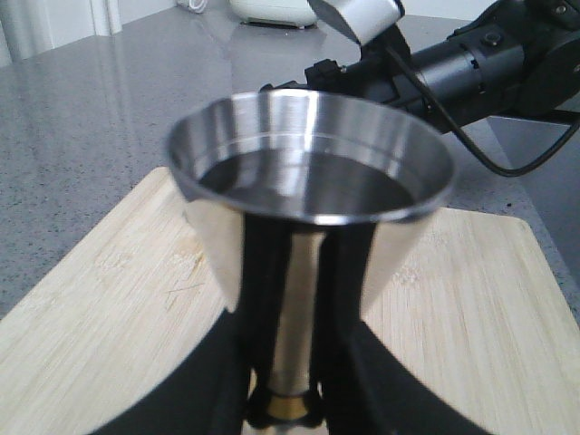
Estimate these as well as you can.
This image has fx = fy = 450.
(1) Which one is farther, camera-wise: the spot at pixel (135, 194) or the spot at pixel (297, 357)?
Solution: The spot at pixel (135, 194) is the farther one.
(2) distance the spot at pixel (373, 269) and the spot at pixel (297, 357)
Solution: It comes to 26 mm.
(3) From this vantage point, how far off is the spot at pixel (150, 375)?
Solution: It's roughly 191 mm from the lens.
(4) What's the z-distance of the spot at pixel (227, 329) from the camera?
Solution: About 92 mm from the camera.
